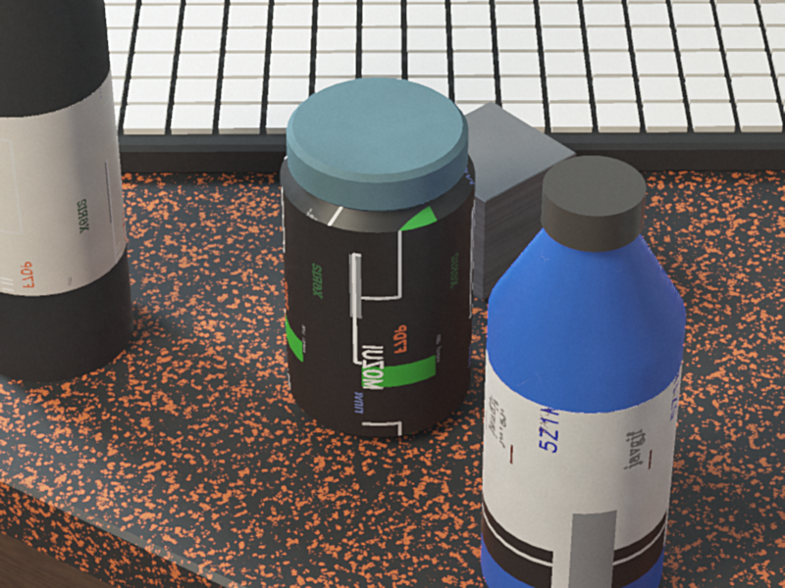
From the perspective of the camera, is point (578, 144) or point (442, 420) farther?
point (578, 144)

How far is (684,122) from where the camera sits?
0.970 meters

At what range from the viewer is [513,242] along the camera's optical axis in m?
0.904

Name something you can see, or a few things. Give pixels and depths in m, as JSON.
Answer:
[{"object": "jar", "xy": [378, 256], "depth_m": 0.791}]

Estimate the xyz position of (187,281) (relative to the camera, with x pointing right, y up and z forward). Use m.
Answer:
(-0.077, 0.005, 0.918)

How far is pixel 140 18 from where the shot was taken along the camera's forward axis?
1033 mm

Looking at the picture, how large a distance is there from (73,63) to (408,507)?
0.611ft

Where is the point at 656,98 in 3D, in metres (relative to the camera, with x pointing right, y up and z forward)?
(0.107, 0.079, 0.984)

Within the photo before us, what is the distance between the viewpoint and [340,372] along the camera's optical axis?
2.707ft

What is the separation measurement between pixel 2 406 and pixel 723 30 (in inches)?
14.00

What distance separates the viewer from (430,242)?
0.793 m

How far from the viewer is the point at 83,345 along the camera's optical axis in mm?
867

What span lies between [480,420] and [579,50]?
0.221 metres

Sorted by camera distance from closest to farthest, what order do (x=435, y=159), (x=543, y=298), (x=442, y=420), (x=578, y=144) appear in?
(x=543, y=298) → (x=435, y=159) → (x=442, y=420) → (x=578, y=144)

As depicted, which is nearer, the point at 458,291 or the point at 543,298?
the point at 543,298

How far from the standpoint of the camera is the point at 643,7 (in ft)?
3.407

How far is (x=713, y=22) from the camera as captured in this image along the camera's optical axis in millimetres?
1029

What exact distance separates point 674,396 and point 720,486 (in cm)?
10.0
